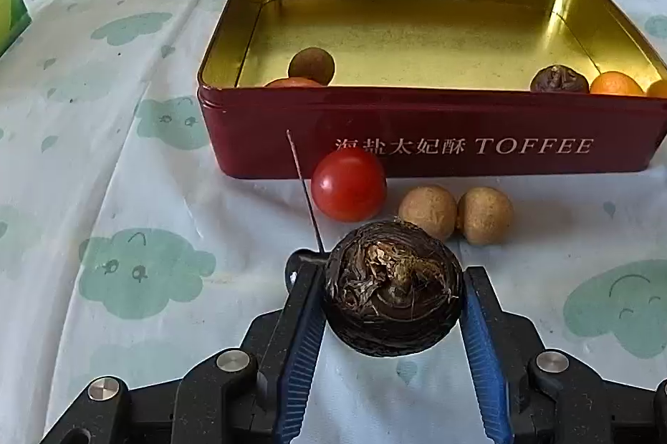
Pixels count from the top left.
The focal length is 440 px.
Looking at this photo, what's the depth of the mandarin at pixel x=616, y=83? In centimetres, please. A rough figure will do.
22 centimetres, roughly.

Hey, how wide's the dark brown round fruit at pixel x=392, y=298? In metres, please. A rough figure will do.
Something like 0.04 metres.

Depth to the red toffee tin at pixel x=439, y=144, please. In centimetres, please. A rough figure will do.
About 19 centimetres.

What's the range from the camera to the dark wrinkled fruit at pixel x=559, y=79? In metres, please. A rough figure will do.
About 0.23 metres.

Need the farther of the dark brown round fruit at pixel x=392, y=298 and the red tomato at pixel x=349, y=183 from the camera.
My answer is the red tomato.

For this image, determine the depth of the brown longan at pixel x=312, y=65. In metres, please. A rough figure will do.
It's 0.23 metres away.

